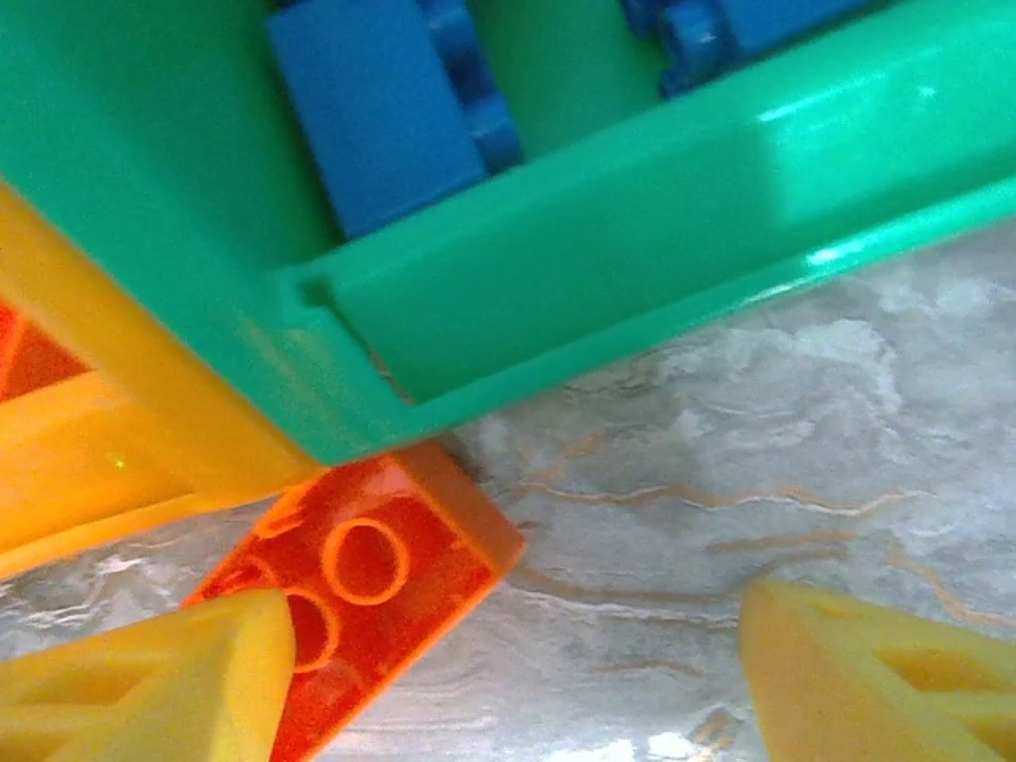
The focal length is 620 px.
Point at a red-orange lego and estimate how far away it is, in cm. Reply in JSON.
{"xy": [383, 551], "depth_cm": 9.7}
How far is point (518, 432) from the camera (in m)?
0.11
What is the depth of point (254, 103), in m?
0.07
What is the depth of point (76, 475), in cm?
8.0
